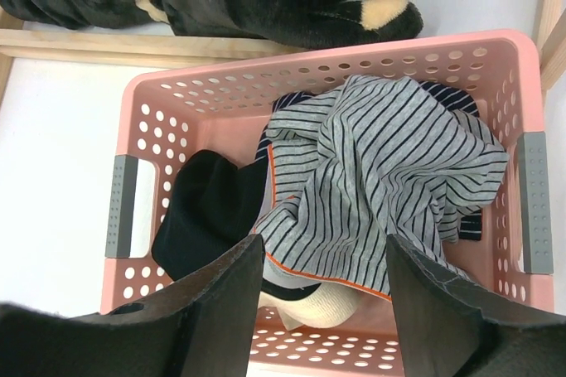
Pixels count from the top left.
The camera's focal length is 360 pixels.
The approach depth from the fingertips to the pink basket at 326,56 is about 14.7 cm.
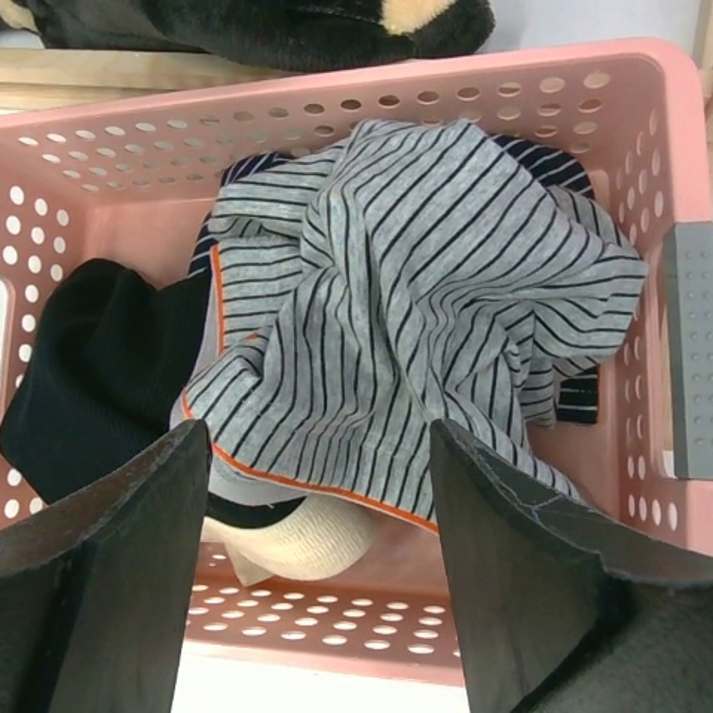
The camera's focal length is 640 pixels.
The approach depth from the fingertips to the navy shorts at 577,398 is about 7.4 cm.
